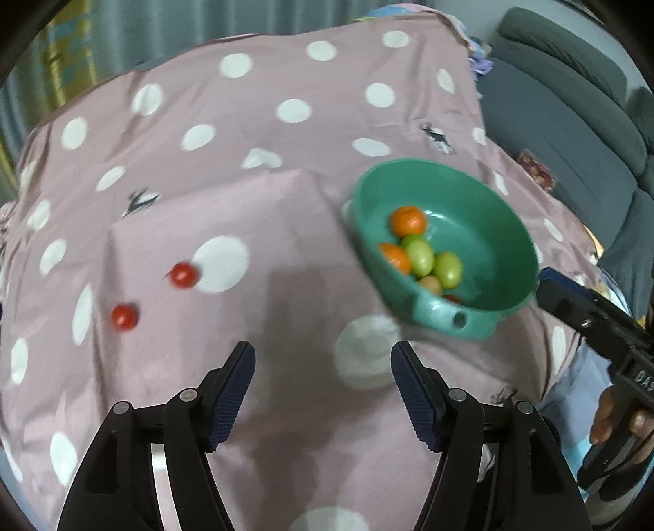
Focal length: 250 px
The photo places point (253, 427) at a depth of 172 mm.
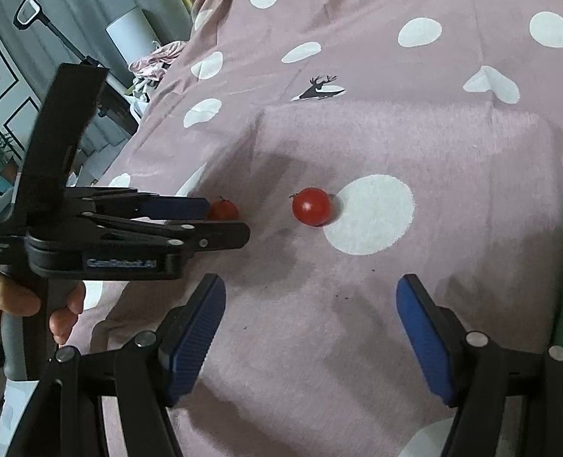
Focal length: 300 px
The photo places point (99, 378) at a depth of 66 mm.
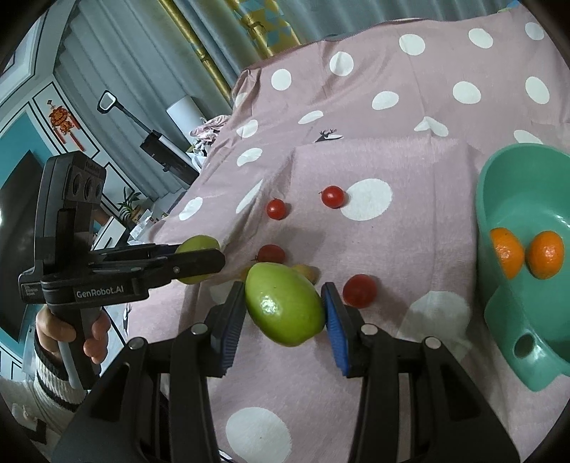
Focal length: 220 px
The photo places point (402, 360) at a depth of 62 mm.
